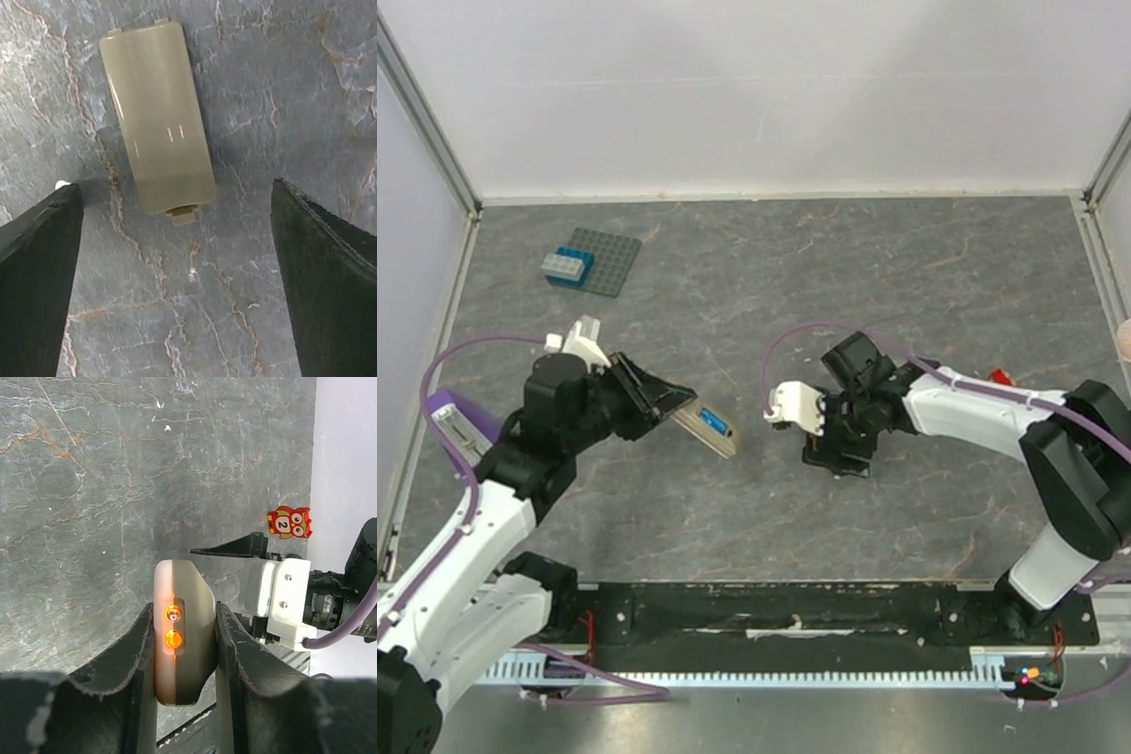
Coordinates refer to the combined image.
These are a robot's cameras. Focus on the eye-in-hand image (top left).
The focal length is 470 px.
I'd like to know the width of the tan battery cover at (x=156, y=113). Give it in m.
0.025
